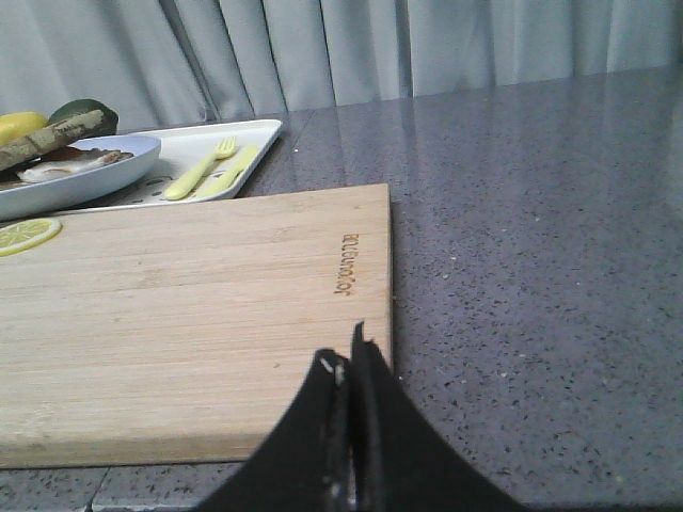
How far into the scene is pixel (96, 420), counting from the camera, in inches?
~8.3 inches.
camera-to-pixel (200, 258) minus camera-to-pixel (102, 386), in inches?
~3.9 inches.
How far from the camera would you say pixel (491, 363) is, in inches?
~9.1 inches.
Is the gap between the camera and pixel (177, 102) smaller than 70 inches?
Yep.
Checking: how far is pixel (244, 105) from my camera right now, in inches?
~30.2 inches.
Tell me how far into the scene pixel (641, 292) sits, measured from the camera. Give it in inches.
~10.4 inches.
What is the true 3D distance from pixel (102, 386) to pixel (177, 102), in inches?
~24.3 inches.
